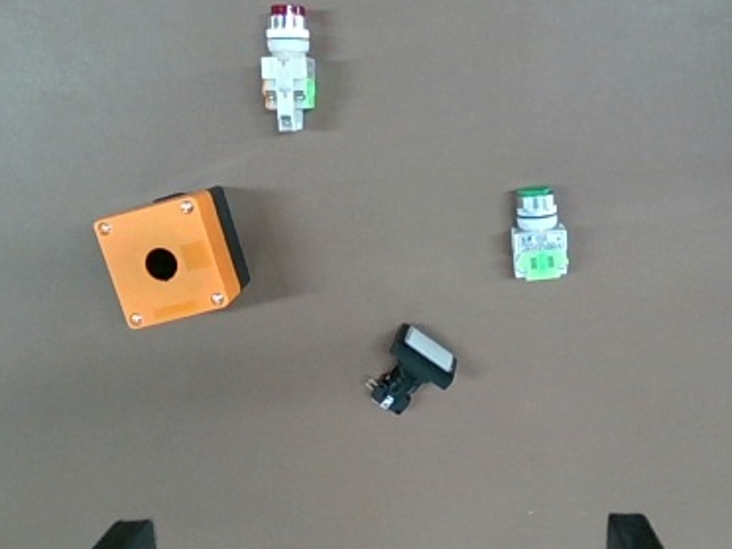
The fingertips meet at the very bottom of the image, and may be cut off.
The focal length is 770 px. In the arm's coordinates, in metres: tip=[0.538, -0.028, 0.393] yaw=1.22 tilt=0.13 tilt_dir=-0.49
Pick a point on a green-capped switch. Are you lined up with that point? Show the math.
Green-capped switch: at (540, 239)
Spot straight below the gripper: (430, 214)
Gap right in the image ≈ 0.077 m
Gap up in the image ≈ -0.015 m
Image right, in the arm's axes = (cos(yaw), sin(yaw)) = (cos(1.22), sin(1.22)) = (0.344, 0.939)
Image up, in the arm's axes = (-sin(yaw), cos(yaw)) = (-0.939, 0.344)
Move = gap right × image right + gap up × image up = 0.077 × (0.344, 0.939) + (-0.015) × (-0.939, 0.344) = (0.041, 0.067) m
Goal = tip + move = (0.538, -0.028) + (0.041, 0.067) = (0.579, 0.039) m
Length of the move = √(0.041² + 0.067²) = 0.079 m
Lined up (within 0.02 m)? 0.079 ≥ 0.02, so no
